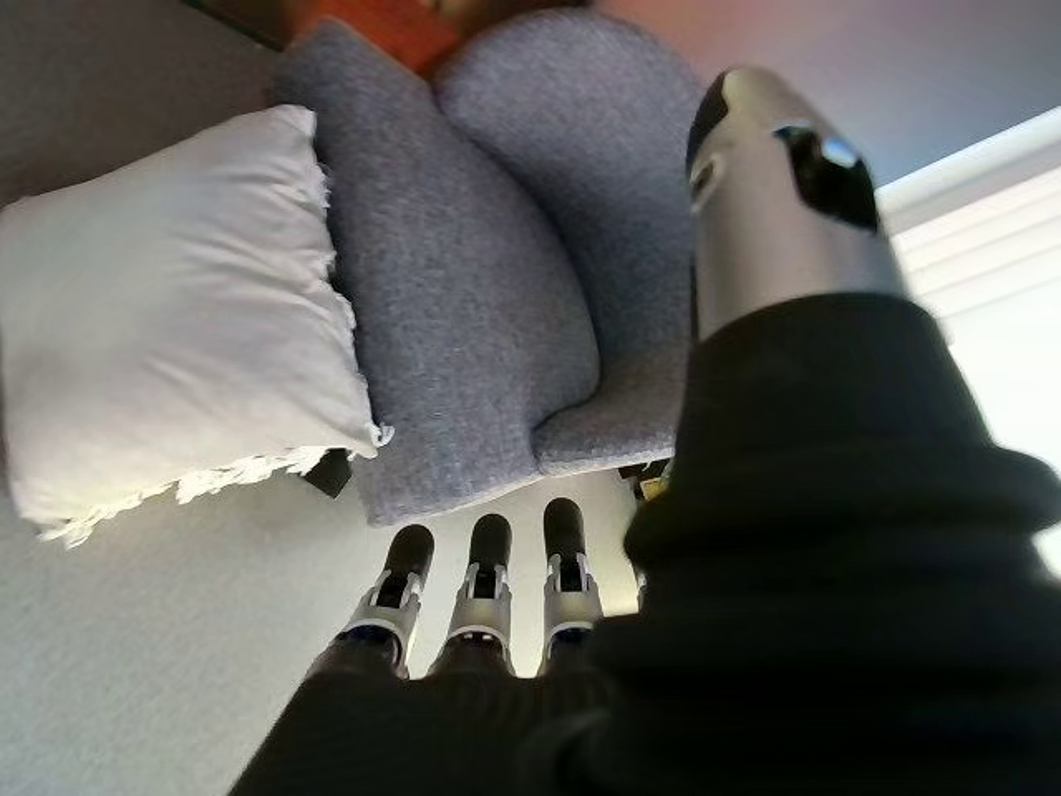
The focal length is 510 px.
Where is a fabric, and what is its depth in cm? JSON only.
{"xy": [174, 322], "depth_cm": 46.8}
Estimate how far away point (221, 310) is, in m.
0.47
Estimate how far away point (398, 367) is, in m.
0.54
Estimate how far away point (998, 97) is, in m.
0.91
